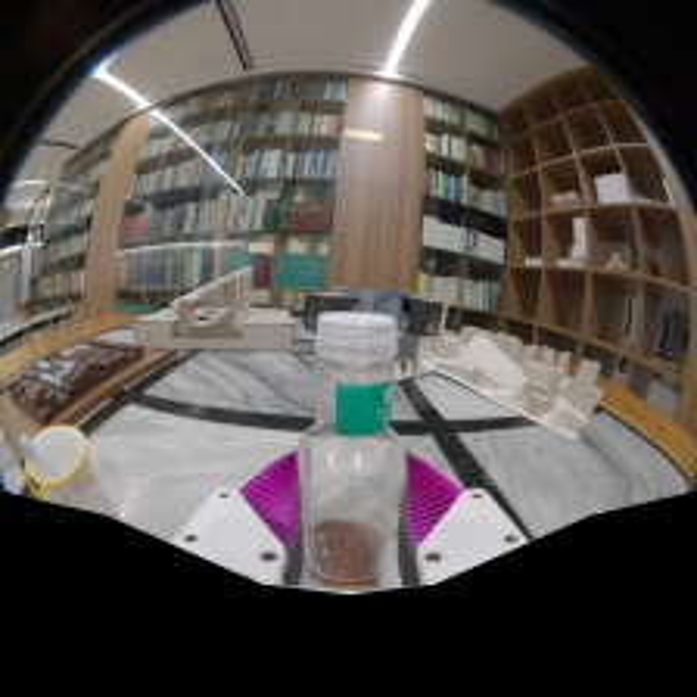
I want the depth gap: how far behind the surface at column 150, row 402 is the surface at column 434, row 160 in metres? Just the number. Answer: 1.69
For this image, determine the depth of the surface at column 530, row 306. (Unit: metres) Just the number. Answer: 2.32
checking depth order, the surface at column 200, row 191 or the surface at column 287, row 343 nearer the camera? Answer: surface at column 287, row 343
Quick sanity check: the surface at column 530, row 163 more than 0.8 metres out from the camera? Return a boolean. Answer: True
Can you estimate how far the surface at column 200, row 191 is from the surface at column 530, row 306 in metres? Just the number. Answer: 3.41
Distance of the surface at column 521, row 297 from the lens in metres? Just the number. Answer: 2.32
